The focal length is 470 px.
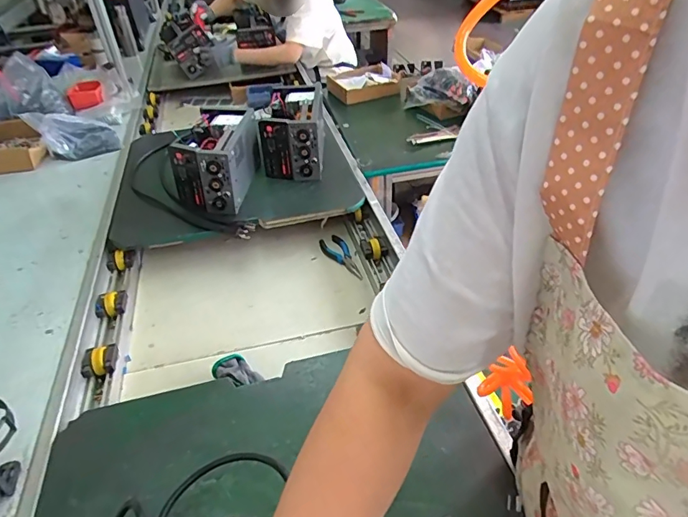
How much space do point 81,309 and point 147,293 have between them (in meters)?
0.129

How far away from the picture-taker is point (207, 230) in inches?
40.87

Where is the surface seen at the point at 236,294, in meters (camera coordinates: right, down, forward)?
(-0.229, 0.076, 0.995)

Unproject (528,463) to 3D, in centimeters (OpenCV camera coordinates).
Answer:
(17.7, 19.7, 45.3)

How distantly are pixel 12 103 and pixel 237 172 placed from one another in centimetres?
99.5

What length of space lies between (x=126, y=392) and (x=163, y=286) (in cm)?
25.1

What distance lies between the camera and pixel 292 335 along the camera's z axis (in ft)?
2.957

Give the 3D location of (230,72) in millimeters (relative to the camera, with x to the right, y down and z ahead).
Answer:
(-471, -768, 1924)

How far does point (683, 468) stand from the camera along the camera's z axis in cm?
18.3

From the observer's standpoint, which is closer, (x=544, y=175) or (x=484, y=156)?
(x=544, y=175)

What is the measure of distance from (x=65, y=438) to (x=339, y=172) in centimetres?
97.9

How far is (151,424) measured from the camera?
676 millimetres

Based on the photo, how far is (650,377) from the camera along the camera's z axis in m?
0.178

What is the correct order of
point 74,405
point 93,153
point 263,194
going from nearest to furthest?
point 74,405 → point 263,194 → point 93,153

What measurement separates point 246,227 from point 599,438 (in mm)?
906

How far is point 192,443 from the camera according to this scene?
646 mm

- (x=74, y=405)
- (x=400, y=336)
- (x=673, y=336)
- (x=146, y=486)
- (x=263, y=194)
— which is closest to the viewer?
(x=673, y=336)

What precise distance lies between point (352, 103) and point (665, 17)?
1.488 meters

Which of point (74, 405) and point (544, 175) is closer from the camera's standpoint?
point (544, 175)

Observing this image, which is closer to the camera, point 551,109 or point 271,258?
point 551,109

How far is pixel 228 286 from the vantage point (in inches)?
39.96

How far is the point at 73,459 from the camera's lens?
0.634m

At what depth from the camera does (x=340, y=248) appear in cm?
108.4
